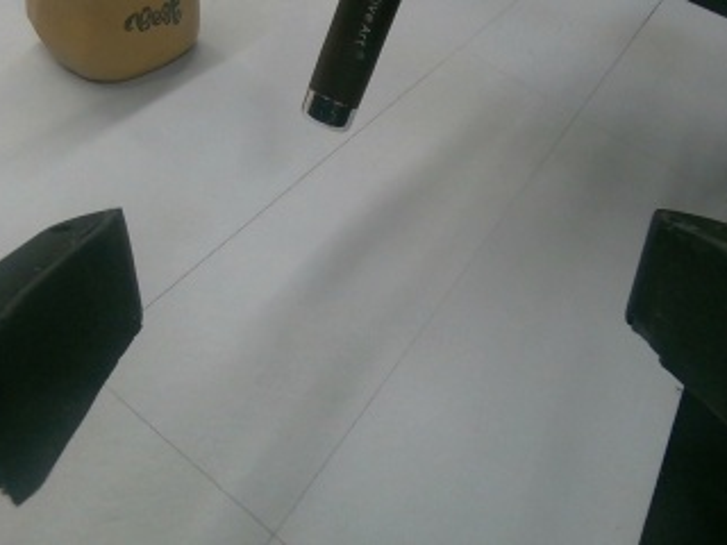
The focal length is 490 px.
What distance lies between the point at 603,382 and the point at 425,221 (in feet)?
0.353

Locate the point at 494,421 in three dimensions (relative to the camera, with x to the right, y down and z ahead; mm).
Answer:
(51, 59, 195)

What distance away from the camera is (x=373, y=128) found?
27.7 centimetres

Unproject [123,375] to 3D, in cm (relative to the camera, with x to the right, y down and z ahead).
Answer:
(-8.7, 3.8, 17.6)

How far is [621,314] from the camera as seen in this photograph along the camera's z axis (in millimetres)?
238

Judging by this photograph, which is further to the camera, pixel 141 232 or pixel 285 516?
pixel 141 232

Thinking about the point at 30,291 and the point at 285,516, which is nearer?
the point at 30,291

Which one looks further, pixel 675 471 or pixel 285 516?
pixel 675 471

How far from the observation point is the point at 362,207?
0.243m

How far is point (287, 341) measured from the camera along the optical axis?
196 millimetres

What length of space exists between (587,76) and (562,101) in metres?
0.045

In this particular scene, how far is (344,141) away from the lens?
266 mm

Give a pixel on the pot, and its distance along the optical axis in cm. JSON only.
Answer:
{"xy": [114, 35], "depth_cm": 23.3}

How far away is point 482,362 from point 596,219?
0.395 feet

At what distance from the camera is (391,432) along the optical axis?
0.185m

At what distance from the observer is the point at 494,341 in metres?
0.215

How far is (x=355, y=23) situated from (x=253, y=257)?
0.344 feet

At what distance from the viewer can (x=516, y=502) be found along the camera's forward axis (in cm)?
17.9
